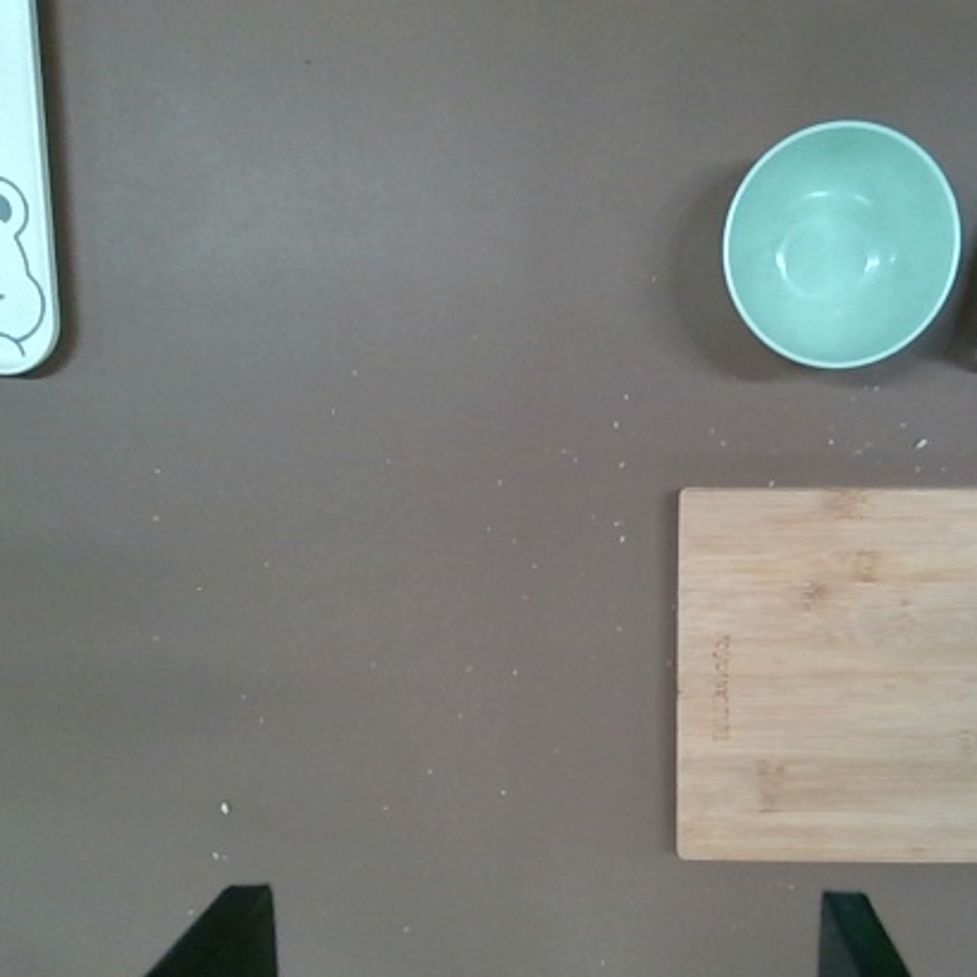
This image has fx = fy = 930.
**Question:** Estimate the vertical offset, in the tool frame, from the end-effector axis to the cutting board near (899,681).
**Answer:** 49 millimeters down.

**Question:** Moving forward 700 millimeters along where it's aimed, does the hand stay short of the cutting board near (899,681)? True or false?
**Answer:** False.

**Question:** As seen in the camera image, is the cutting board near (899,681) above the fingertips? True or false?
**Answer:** True.

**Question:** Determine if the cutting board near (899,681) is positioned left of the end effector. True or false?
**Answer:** False.

